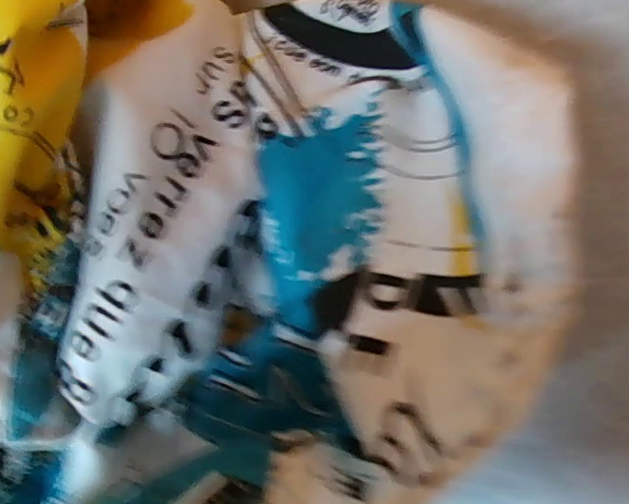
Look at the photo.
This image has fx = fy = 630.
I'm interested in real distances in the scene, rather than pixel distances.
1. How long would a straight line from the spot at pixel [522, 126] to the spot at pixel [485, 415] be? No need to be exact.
6 cm
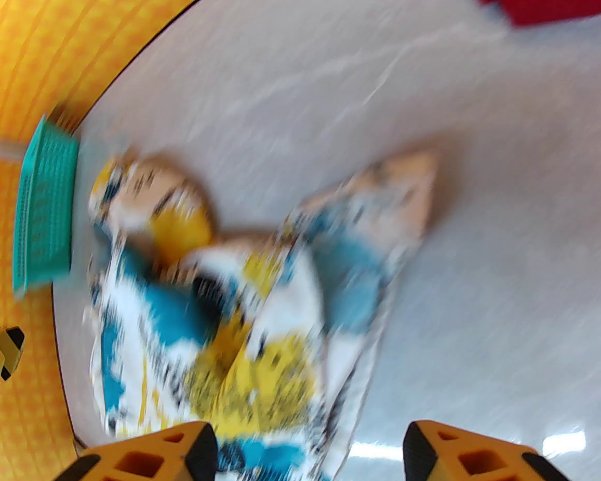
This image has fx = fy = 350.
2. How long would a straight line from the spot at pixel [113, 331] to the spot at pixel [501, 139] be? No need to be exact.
31 cm
